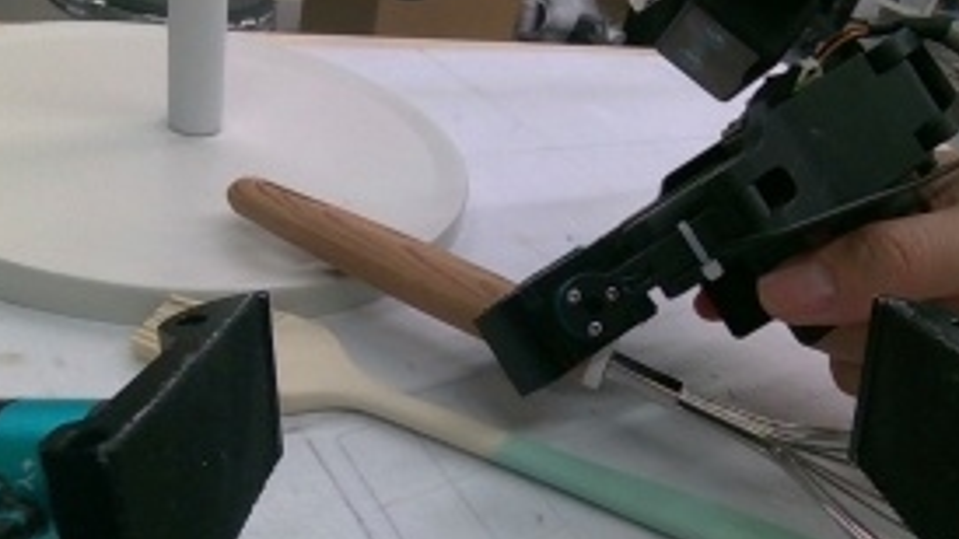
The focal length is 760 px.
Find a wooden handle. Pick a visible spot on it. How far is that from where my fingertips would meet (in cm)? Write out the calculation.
Where the fingertips would meet: pixel (559, 350), depth ≈ 11.4 cm
Wooden handle: pixel (414, 271), depth ≈ 21.2 cm
Ahead = object depth - fingertip depth = 21.2 - 11.4 = 9.8 cm
Right of the fingertips ≈ -3.2 cm
Down from the fingertips ≈ -1.6 cm
Total distance = √(ahead² + right² + down²) = √(9.8² + (-3.2)² + (-1.6)²) = 10.4 cm
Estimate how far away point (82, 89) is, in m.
0.283
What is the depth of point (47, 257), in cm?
20.1
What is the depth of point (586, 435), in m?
0.217
